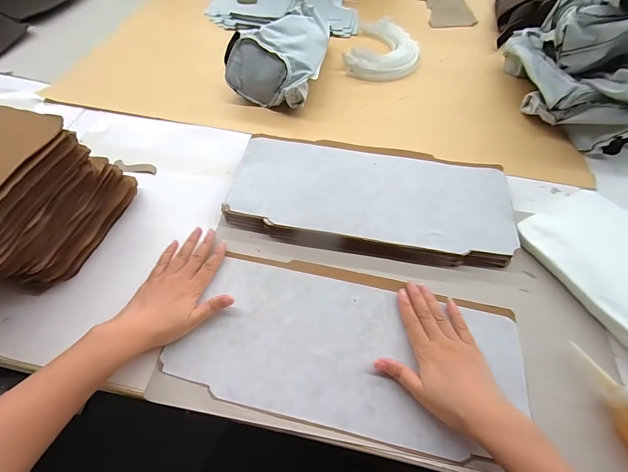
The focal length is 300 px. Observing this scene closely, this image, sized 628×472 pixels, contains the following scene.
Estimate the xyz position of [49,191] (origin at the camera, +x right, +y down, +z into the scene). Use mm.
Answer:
(-314, -53, 362)

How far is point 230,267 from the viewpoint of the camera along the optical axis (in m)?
0.434

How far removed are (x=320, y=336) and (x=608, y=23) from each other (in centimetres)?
67.0

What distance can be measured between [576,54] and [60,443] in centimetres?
154.7

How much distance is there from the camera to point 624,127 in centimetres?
51.3

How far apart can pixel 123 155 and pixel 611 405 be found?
0.775m

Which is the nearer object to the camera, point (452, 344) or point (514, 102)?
point (452, 344)

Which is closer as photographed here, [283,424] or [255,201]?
[283,424]

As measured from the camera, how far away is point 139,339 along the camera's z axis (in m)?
0.338

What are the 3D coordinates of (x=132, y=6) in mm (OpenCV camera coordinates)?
(-538, -681, 905)

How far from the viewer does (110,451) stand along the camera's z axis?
3.136 feet

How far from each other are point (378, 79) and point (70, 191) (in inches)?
24.05

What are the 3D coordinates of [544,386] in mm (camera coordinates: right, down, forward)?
(292, 190, 386)

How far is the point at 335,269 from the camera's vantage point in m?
0.439

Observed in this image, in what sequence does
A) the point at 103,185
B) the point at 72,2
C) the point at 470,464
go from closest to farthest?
the point at 470,464 → the point at 103,185 → the point at 72,2

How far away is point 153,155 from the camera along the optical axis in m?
0.556

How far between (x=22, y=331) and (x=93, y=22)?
0.894 metres

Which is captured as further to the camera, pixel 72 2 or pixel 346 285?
pixel 72 2

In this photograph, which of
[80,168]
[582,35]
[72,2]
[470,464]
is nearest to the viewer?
[470,464]

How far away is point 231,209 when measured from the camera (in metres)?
0.462

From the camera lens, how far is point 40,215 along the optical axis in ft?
1.176

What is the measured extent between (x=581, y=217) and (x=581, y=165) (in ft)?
0.505

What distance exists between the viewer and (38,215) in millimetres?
356
